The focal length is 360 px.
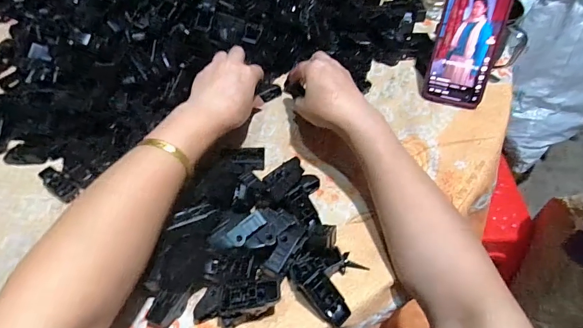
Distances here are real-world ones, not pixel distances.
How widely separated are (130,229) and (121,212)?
0.014 m

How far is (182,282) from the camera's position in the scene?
0.330 m

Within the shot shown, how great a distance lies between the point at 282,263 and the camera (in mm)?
310

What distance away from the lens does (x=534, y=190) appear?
3.605 ft

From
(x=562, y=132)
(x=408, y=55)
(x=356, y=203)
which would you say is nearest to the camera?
(x=356, y=203)

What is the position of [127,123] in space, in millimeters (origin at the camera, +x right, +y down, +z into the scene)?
(-192, -49, 448)

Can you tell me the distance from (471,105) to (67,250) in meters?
0.445

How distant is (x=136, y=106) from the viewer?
0.451 m

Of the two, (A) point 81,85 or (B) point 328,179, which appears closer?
(B) point 328,179

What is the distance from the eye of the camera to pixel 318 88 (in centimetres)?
36.2

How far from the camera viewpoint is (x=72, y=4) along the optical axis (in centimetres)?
48.8

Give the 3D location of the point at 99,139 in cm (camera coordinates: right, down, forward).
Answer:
(-22.0, -2.9, 44.1)

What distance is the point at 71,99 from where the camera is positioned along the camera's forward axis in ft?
1.491

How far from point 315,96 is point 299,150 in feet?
0.299

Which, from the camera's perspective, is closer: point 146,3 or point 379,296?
point 379,296

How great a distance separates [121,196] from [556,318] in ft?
2.692

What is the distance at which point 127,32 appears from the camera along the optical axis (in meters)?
0.465

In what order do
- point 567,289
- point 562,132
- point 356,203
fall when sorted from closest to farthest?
point 356,203 → point 567,289 → point 562,132

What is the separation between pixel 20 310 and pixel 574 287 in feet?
2.391

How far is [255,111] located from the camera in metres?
0.478

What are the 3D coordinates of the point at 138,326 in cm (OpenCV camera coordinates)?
(-12.9, 13.9, 32.9)

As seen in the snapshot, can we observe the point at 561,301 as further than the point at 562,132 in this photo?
No

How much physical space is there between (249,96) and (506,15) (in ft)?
1.035
